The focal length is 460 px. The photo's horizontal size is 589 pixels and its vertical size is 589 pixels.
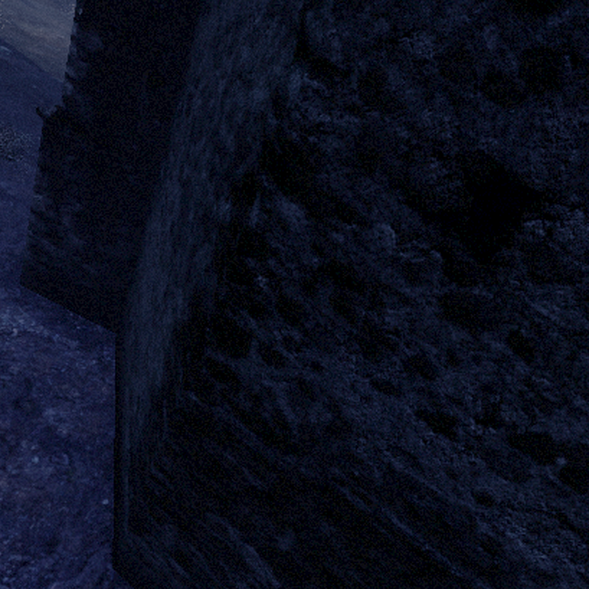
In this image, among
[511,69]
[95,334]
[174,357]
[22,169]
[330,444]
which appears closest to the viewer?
[511,69]

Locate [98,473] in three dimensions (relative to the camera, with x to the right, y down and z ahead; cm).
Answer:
(-186, 173, 440)

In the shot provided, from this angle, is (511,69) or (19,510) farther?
(19,510)

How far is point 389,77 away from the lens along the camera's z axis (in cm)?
171

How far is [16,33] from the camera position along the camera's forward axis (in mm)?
14270

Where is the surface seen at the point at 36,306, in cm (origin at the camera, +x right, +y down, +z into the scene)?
(-314, 18, 592)

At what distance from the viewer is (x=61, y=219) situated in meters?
5.55

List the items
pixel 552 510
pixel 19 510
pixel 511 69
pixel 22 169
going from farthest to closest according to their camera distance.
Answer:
pixel 22 169 > pixel 19 510 > pixel 552 510 > pixel 511 69

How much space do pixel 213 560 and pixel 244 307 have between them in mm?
1915

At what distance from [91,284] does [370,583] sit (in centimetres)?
479

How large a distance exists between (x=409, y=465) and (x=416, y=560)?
0.57 m

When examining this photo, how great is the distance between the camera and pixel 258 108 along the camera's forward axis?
234cm

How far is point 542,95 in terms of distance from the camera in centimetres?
148

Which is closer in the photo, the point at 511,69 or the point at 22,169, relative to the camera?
the point at 511,69

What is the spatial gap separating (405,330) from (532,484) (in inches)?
32.7

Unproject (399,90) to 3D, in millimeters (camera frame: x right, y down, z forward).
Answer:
(381, -715, 1701)

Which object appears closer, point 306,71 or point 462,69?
point 462,69

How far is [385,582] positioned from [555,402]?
1.41 metres

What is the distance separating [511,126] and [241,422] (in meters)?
1.91

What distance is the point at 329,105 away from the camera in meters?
1.85

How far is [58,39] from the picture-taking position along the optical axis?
15593mm

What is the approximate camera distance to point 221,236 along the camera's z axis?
2.54 metres

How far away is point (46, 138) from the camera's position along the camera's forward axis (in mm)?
5188
